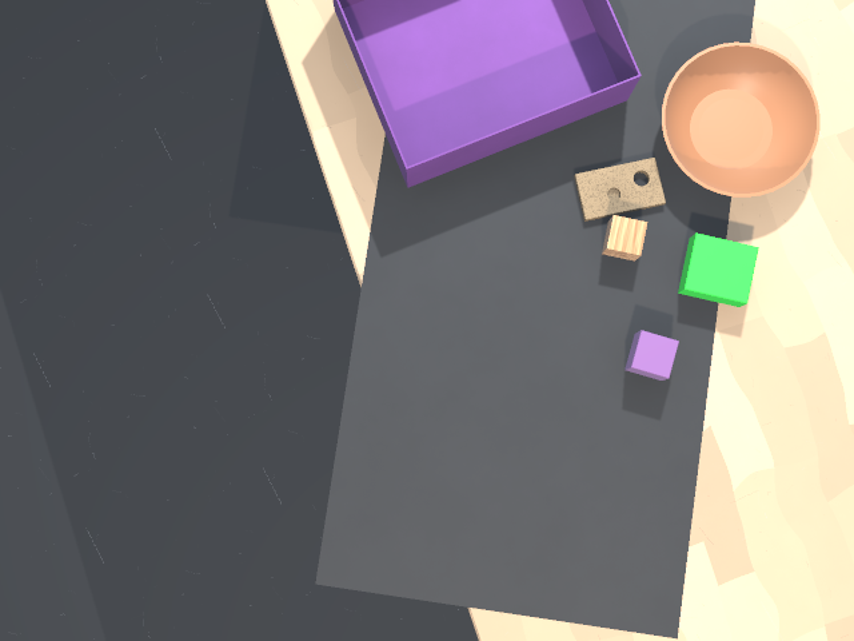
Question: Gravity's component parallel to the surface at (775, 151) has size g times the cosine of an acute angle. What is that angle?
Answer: 53 deg

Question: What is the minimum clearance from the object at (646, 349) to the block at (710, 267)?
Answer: 4.5 cm

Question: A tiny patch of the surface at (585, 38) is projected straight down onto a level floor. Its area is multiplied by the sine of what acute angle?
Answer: 90 deg

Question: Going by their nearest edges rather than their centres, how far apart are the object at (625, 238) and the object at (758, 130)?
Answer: 5.3 cm

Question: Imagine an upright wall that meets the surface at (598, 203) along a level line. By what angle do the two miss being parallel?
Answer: 90 deg

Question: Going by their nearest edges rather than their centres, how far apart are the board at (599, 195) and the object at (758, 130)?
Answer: 2.0 cm

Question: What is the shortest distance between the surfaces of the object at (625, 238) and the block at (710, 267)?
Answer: 4.3 cm

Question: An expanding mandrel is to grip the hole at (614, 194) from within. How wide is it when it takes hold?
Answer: 1.2 cm

